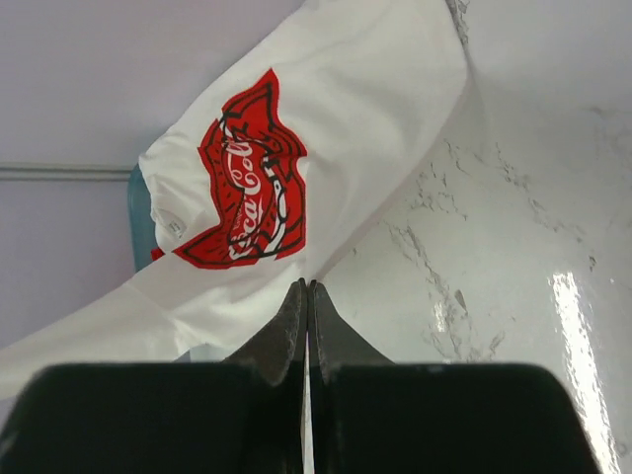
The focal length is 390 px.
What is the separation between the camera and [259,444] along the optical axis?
4.3cm

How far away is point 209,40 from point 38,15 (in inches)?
6.63

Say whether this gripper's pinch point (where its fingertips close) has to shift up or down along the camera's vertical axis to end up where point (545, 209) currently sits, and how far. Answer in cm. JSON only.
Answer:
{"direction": "up", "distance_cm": 3.9}

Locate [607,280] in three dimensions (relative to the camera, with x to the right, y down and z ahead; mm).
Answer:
(167, 24, 217)

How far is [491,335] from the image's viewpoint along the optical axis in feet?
0.91

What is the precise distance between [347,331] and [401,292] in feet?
0.84

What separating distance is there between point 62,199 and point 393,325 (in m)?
0.76

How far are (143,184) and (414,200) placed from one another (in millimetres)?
743

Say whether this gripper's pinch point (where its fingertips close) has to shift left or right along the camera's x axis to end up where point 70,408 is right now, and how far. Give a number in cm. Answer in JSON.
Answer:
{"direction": "left", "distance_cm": 1.8}

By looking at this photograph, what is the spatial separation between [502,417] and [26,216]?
935mm

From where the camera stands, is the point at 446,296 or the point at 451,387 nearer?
the point at 451,387

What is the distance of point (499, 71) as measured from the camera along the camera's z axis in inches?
10.18

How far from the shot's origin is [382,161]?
1.049 feet

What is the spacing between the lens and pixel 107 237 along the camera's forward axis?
839mm

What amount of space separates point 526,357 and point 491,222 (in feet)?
0.31

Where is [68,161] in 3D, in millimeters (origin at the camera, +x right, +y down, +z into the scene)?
(-489, -153, 761)

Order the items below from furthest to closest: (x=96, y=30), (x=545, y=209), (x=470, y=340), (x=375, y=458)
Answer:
(x=96, y=30) → (x=470, y=340) → (x=545, y=209) → (x=375, y=458)

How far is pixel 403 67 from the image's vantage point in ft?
1.03

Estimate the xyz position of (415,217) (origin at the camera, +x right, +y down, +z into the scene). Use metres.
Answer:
(0.085, -0.017, 0.324)

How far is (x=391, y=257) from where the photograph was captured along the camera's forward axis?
0.35 metres

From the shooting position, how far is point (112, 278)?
0.83 metres

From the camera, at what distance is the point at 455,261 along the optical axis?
29.7 centimetres

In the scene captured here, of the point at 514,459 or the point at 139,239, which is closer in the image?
the point at 514,459

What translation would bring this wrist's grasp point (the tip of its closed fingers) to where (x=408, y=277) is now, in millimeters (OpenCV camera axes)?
(83, 14, 186)

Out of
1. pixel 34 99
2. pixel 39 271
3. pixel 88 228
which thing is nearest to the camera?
pixel 34 99

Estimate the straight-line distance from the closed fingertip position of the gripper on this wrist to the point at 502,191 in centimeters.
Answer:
18.2

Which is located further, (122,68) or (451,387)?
(122,68)
